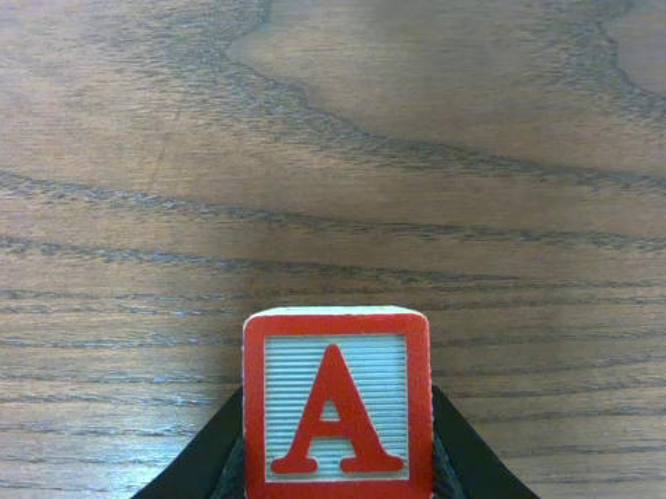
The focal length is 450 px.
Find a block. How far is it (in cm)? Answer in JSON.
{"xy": [336, 359], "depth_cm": 7.3}
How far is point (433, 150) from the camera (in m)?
0.107
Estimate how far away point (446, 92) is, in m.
0.108
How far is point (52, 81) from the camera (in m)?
0.109
